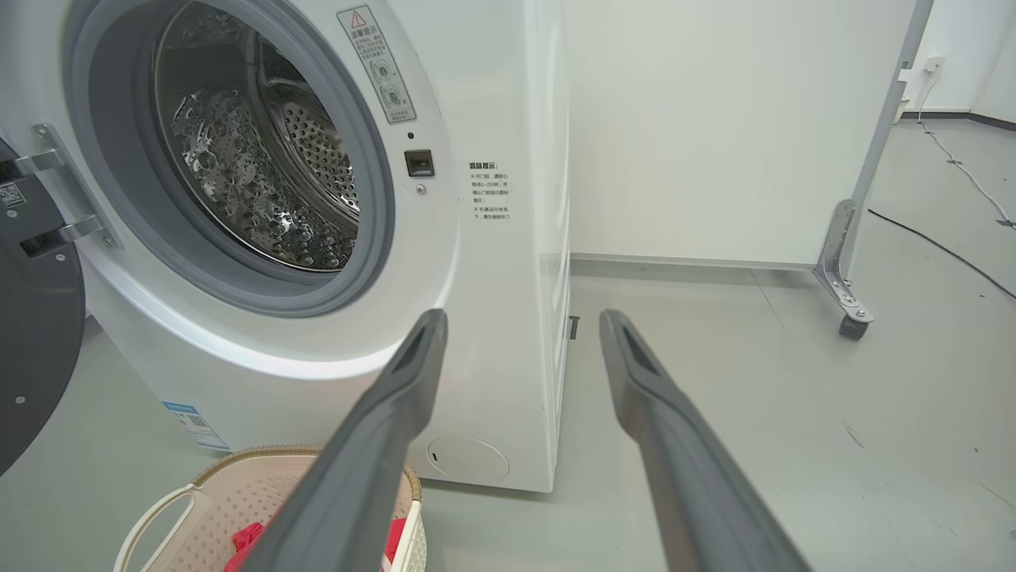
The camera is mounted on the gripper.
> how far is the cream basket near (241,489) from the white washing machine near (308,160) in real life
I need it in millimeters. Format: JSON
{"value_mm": 593}
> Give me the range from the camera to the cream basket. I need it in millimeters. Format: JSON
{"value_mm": 482}
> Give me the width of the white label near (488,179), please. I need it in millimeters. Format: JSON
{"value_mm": 32}
